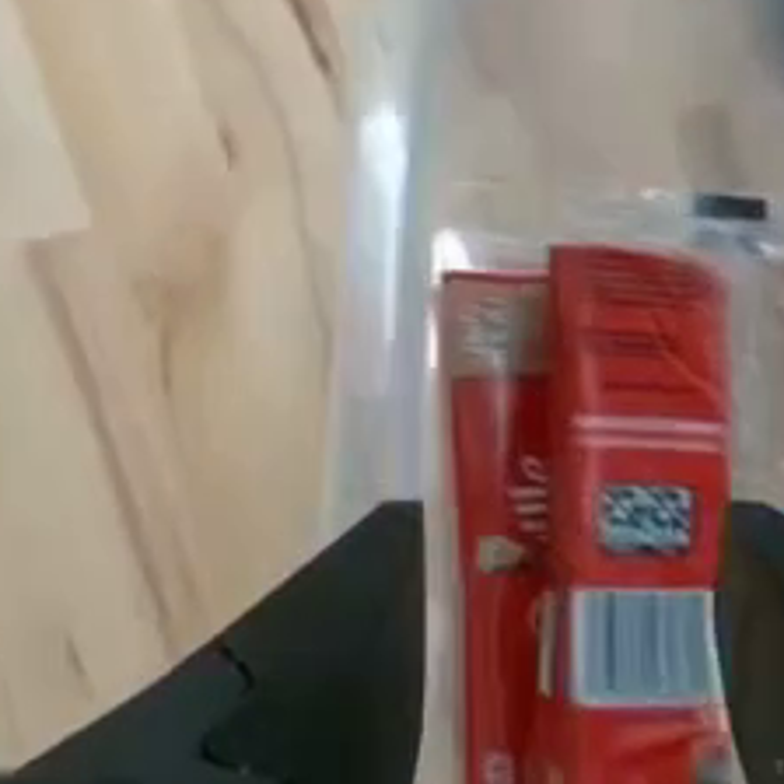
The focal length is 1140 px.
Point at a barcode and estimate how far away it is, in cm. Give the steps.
Location: (642, 649)
Edge pixels: (645, 593), (645, 705)
Size in the image = 705 - 593 = 112 px
Real size ≈ 2.7 cm
Depth = focal length * real size / size in the image = 1140 * 2.7 / 112 = 27.5 cm
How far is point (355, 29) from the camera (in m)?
0.326
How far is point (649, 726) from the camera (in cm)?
27.3
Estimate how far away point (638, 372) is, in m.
0.278
